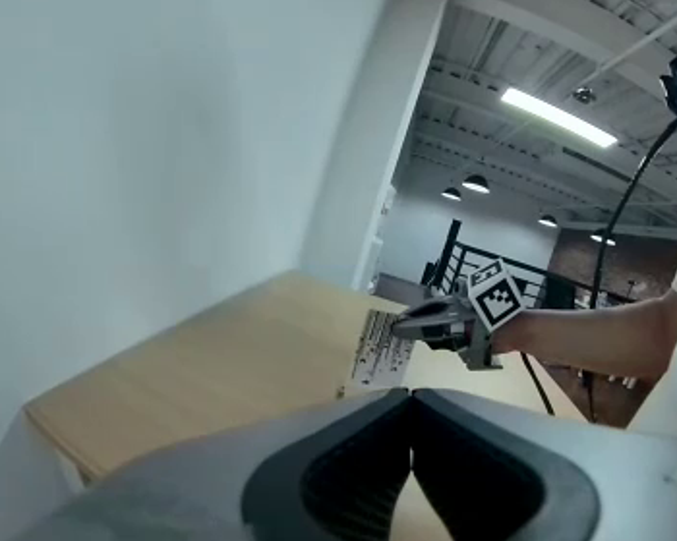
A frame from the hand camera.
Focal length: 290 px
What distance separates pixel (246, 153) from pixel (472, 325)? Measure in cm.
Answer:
57.5
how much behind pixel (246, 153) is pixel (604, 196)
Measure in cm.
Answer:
221.4
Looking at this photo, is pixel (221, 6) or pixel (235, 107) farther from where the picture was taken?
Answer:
pixel (235, 107)
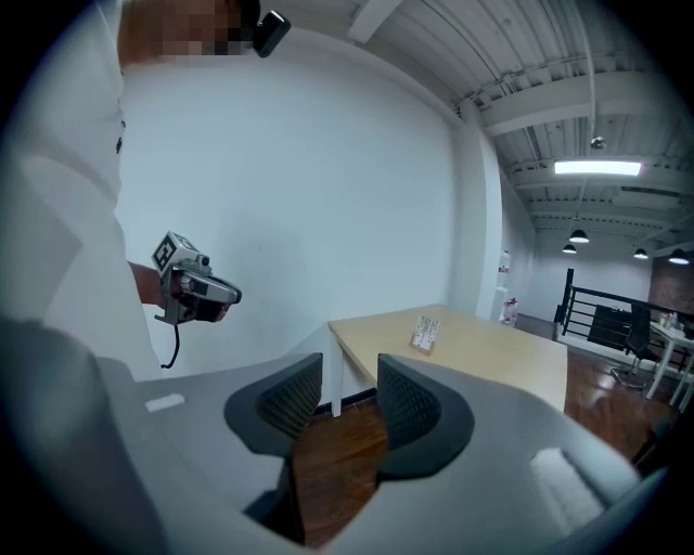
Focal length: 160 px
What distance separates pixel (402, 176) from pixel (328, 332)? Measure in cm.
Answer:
107.5
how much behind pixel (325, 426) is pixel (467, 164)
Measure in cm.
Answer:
22.9
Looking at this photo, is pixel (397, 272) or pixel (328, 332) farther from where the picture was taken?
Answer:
pixel (397, 272)
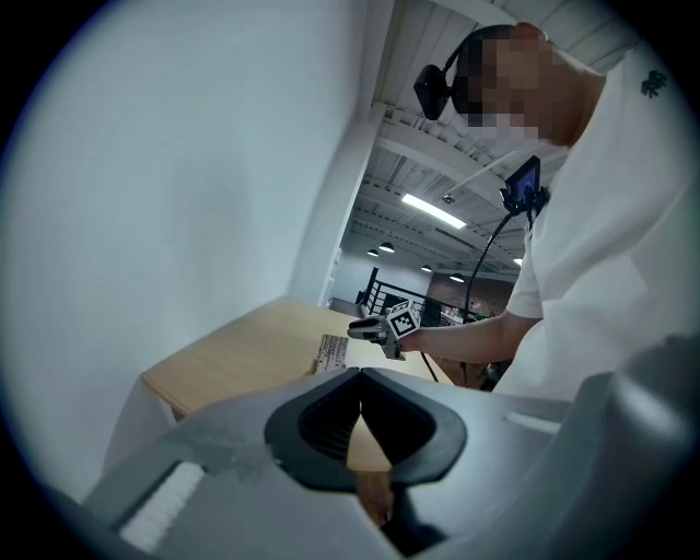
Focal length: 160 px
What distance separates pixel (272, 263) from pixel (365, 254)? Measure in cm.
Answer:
311.1
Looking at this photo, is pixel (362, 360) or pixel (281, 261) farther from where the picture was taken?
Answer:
pixel (281, 261)
